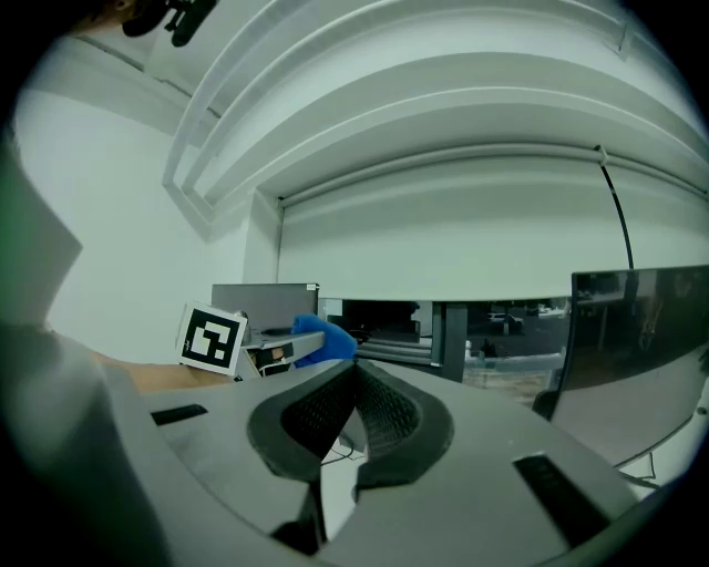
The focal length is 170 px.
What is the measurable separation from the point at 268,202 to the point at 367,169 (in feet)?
2.077

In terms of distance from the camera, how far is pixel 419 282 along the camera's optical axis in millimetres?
595

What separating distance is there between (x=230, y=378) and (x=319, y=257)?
2.327ft

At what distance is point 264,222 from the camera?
889 mm

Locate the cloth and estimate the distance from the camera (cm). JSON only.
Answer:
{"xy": [329, 340], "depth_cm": 25.2}

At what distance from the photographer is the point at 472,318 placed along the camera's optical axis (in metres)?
0.527

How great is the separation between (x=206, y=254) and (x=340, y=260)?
128.9cm

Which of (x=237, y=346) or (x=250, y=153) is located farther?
(x=250, y=153)

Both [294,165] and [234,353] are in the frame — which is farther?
[294,165]

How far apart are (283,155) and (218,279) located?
90.7 cm

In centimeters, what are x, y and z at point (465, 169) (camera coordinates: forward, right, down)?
(52.9, 43.3, -44.8)

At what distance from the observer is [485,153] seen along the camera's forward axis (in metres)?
0.467

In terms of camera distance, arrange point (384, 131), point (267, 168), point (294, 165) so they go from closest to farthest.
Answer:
point (384, 131), point (294, 165), point (267, 168)

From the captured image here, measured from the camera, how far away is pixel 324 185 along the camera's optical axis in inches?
31.27

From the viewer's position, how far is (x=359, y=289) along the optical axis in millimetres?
701

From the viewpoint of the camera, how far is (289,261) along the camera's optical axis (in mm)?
914

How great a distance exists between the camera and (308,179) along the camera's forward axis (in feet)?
2.632

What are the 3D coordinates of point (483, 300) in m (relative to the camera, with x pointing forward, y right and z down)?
(0.492, 0.429, 0.064)
